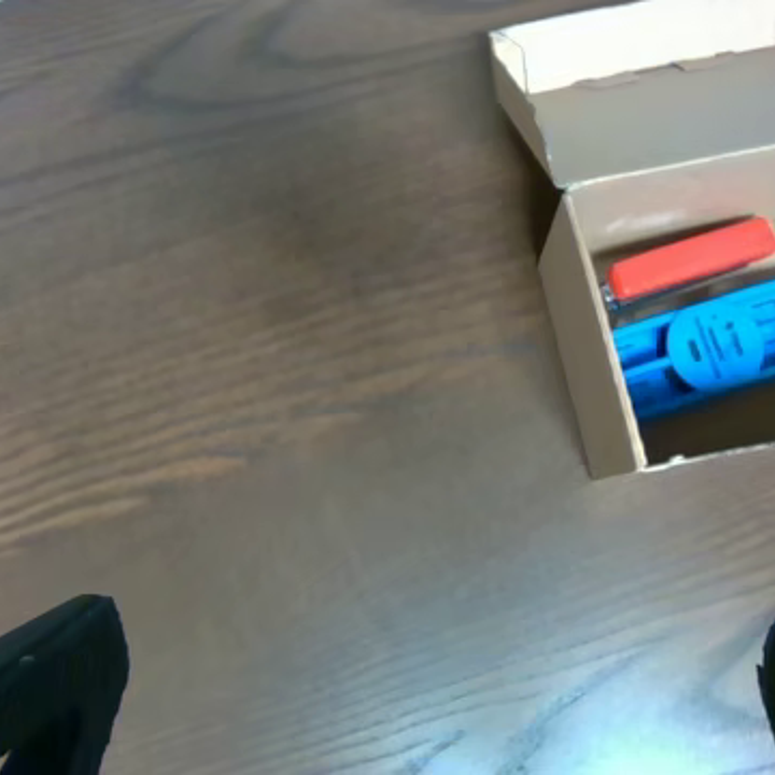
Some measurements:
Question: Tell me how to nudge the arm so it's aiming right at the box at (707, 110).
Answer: I'd say 0.144m to the right and 0.042m up.

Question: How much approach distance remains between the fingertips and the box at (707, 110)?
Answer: That'd be 0.326m.

